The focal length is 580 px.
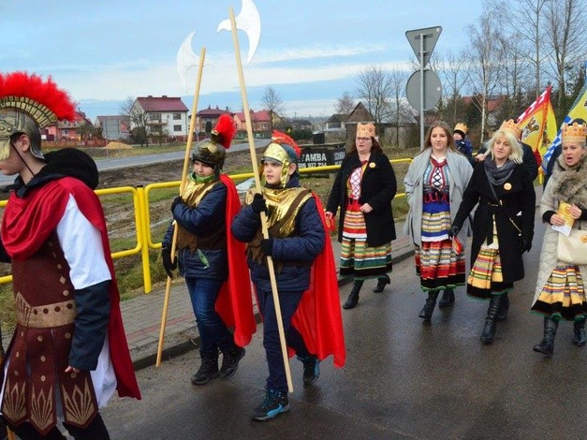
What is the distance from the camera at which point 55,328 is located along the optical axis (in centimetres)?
259

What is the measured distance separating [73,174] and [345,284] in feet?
17.1

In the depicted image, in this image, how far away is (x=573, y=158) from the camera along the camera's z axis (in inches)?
186

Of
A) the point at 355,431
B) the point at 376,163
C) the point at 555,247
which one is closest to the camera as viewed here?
the point at 355,431

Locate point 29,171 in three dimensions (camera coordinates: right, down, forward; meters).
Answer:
(-1.20, -0.22, 2.69)

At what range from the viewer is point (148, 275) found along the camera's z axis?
7.03 meters

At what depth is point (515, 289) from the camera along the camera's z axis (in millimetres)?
6976

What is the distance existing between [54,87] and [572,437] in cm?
354

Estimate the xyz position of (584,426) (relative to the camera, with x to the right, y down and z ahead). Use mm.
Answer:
(1865, 1322, 3666)

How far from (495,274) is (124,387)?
3.61 meters

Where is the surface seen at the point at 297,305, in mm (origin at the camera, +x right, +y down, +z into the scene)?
(27, 584, 3970)

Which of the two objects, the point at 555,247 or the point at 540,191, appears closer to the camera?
the point at 555,247

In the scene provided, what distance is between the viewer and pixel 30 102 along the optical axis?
2680 millimetres

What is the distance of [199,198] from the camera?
13.7 ft

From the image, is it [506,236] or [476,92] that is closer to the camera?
[506,236]

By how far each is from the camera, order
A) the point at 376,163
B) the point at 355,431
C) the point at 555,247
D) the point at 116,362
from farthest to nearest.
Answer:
the point at 376,163, the point at 555,247, the point at 355,431, the point at 116,362

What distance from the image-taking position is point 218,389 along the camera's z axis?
444cm

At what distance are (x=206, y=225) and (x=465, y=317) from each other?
319cm

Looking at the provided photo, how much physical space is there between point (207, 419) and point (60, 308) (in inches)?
68.4

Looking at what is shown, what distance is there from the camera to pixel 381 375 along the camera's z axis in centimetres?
459

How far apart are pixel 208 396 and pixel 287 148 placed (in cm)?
193

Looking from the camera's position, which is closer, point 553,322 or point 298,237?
point 298,237

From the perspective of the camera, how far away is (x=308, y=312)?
4199 millimetres
